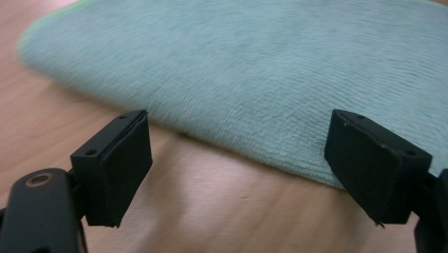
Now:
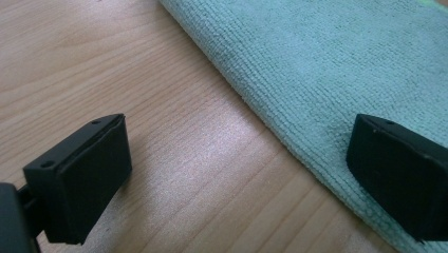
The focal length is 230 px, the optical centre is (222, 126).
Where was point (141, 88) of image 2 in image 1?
hidden
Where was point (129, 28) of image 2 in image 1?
[49, 147]
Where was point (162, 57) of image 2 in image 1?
hidden
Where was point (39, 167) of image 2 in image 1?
on the gripper
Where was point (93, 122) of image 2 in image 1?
on the gripper
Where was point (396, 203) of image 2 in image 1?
on the gripper
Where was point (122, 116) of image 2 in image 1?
on the gripper
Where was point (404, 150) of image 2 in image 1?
on the gripper
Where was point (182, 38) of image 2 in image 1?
hidden
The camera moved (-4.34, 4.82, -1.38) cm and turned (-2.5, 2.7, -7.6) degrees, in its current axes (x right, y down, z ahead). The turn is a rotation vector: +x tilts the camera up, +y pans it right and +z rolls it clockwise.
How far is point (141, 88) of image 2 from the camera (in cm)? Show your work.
Match in image 1: hidden, so can't triangulate
Estimated depth ≈ 11.1 cm
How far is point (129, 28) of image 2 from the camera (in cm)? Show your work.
Match in image 1: (49, 147)
Lens distortion: small
Without the rotation = (49, 147) rotated by (2.5, -2.7, 7.6) degrees = (31, 113)
Parallax in x = 31 − 129 = -98 px
Pixels from centre = 31 − 222 = -191 px
Depth = (focal length × move right − pixels from centre × move ahead) ÷ parallax = (230 × (-4.34) − (-191) × (-1.38)) ÷ (-98) = (-998.2 − 263.58) ÷ (-98) = -1261.78 ÷ (-98) = 12.9 cm
